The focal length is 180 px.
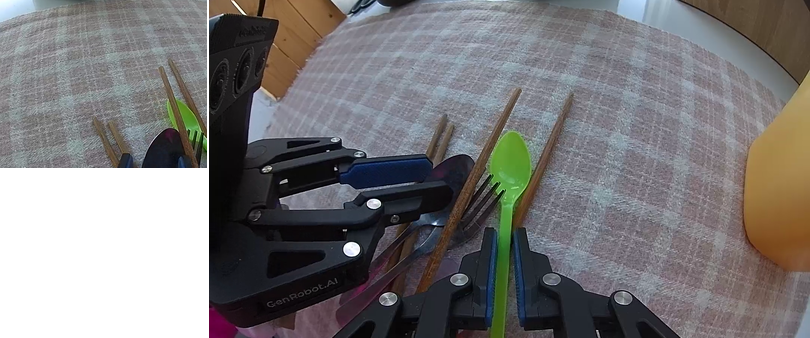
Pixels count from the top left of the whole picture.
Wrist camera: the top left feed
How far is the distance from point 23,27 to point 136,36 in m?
0.140

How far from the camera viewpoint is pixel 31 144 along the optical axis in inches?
5.27

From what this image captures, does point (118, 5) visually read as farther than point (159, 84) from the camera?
Yes

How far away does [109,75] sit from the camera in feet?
0.549

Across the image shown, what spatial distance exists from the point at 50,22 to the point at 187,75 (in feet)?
0.556

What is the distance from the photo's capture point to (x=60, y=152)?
131 millimetres

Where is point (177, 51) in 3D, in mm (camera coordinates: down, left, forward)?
(-37, -78, 187)

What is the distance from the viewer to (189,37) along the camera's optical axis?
0.201m

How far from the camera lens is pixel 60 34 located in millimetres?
199

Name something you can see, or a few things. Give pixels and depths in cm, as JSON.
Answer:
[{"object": "metal spoon", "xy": [161, 160], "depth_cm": 11.2}, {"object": "green spoon", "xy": [183, 116], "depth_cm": 13.7}, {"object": "pink plaid cloth", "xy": [34, 80], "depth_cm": 16.6}]

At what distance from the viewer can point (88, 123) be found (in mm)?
143

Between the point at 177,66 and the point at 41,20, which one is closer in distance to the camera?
the point at 177,66

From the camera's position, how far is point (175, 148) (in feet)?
0.378

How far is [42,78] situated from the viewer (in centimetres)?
16.7

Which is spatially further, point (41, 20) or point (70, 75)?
point (41, 20)

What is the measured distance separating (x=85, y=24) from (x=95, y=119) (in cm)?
11.8

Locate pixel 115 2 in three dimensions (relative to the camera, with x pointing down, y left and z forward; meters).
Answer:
(-0.113, -0.010, 0.237)

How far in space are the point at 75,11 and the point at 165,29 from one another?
0.379 feet
